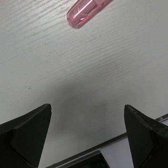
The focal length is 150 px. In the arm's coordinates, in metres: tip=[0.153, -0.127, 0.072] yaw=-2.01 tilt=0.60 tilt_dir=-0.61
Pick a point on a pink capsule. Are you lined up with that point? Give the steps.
Pink capsule: at (87, 11)
Where the gripper would land if lowered vertically: (83, 89)
Offset right in the image ≈ 0.006 m
Offset up in the image ≈ 0.099 m
Image right, in the arm's axes = (cos(yaw), sin(yaw)) = (cos(-2.01), sin(-2.01)) = (-0.425, -0.905)
Image up, in the arm's axes = (-sin(yaw), cos(yaw)) = (0.905, -0.425)
Move = offset right × image right + offset up × image up = 0.006 × (-0.425, -0.905) + 0.099 × (0.905, -0.425) = (0.087, -0.048) m
New position = tip + move = (0.153, -0.127) + (0.087, -0.048) = (0.240, -0.175) m
Distance to move = √(0.087² + (-0.048)²) = 0.099 m
Lined up (within 0.02 m)? 0.099 ≥ 0.02, so no
